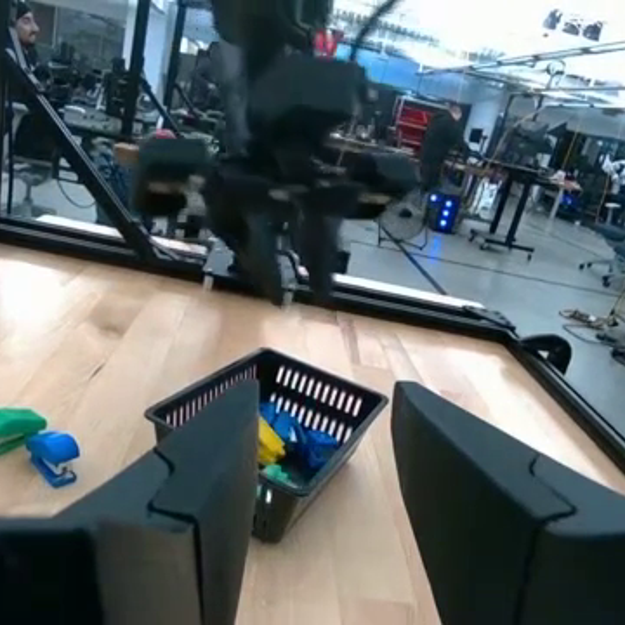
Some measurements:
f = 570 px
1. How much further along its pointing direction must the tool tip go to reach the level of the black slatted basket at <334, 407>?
0.290 m along the approach axis.
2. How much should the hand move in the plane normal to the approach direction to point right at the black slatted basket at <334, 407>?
Shift 0.032 m to the right and 0.169 m down.
